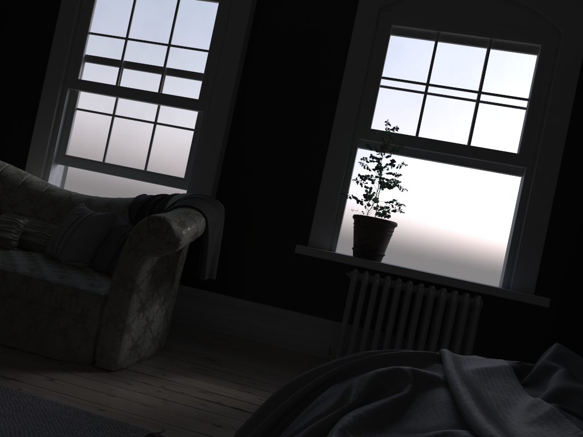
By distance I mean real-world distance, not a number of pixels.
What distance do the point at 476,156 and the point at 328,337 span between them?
1.95m

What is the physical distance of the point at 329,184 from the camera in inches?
169

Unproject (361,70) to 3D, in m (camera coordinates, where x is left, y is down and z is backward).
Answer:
(-0.60, -1.34, -4.28)

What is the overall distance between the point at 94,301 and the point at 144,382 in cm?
55

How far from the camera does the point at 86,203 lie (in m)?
4.10

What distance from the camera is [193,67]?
4.58 m

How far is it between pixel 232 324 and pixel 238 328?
2.8 inches

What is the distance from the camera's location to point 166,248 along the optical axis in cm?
287

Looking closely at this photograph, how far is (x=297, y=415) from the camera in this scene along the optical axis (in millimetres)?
1629

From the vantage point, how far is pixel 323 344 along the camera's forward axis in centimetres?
434

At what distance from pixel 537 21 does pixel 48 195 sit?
425 centimetres

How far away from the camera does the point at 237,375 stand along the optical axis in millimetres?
3349

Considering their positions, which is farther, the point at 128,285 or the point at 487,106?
the point at 487,106

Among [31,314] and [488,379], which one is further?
[31,314]

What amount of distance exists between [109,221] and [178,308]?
4.05ft

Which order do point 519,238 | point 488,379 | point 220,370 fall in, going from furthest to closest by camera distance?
1. point 519,238
2. point 220,370
3. point 488,379

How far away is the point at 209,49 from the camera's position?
4.55 metres

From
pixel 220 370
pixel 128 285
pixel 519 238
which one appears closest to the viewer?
pixel 128 285

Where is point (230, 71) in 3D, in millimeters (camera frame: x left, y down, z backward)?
(536, -1386, -4466)

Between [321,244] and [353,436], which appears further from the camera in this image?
[321,244]

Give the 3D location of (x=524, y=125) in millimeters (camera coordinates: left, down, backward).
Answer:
(-1887, -835, -4086)

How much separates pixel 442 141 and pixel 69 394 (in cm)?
328

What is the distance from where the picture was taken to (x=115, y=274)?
2923mm
